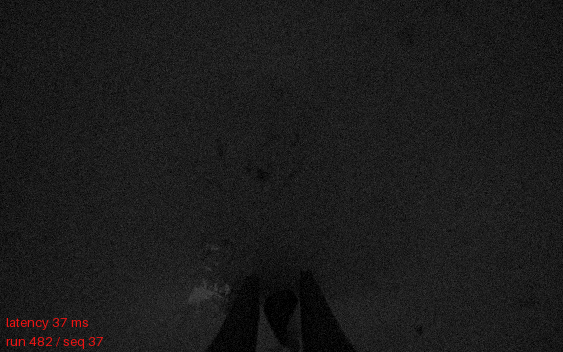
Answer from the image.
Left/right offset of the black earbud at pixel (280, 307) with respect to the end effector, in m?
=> Right: 0.002 m.
